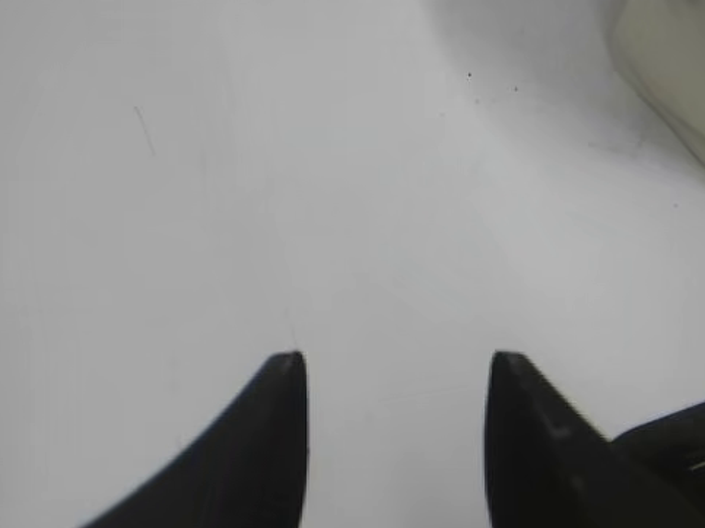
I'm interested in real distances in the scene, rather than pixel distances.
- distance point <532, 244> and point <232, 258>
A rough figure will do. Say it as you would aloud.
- Sixteen centimetres
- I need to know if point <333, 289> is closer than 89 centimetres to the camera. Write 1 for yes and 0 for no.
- 1
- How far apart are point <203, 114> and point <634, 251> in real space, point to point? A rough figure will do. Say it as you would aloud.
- Twenty-five centimetres
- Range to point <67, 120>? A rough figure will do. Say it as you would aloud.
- Forty-two centimetres
